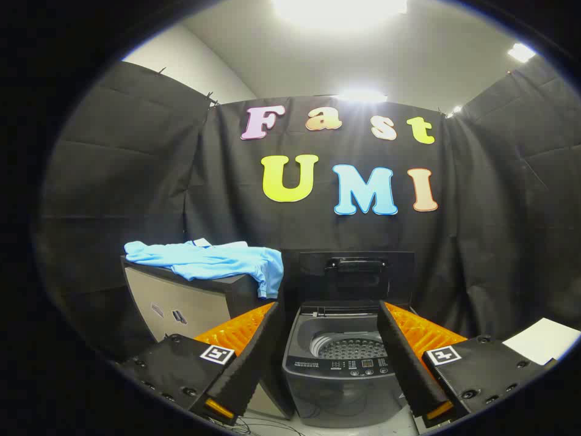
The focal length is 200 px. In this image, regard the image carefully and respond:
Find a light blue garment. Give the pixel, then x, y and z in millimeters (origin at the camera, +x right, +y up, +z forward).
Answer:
(213, 260), at (-164, -96, 385)

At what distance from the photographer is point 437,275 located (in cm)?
88.3

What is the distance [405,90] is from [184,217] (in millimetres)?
3255

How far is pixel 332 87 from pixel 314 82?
29.7 centimetres

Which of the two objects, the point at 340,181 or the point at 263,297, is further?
the point at 340,181

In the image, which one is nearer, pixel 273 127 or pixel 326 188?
pixel 326 188

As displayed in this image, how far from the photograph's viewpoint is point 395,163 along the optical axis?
3.301 feet

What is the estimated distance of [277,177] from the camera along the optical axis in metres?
1.09

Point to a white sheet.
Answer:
[542,340]

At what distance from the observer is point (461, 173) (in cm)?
84.7

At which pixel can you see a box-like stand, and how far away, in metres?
(182, 304), 0.343 metres

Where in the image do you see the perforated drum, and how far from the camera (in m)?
(350, 348), 0.431 m

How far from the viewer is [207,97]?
1.17 meters

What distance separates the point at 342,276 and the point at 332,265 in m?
0.05

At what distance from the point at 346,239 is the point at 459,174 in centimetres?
85.7

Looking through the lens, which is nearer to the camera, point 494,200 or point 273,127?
point 494,200

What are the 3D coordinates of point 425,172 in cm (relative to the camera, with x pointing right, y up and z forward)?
(78.9, 33.1, 97.0)

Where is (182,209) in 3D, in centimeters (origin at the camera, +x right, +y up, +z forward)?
(-65.4, 6.6, 106.8)

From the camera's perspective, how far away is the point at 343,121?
1.11 meters

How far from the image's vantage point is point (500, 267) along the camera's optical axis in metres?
0.51

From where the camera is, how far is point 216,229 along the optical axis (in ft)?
3.55
